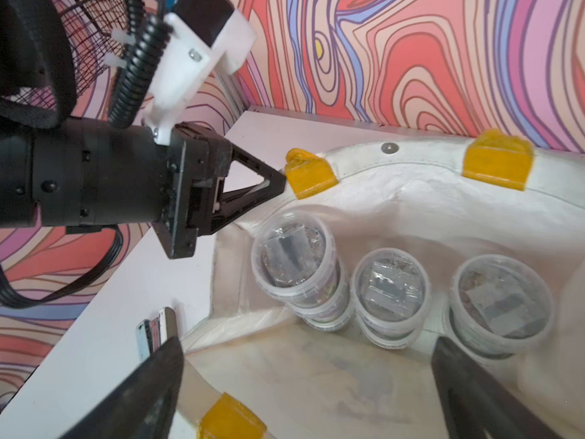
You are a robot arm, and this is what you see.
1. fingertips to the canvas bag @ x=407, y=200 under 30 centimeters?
Yes.
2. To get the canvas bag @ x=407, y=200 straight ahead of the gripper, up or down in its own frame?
Down.
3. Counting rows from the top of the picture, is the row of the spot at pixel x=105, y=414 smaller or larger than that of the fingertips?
Larger.
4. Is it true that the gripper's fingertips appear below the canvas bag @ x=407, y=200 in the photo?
Yes.
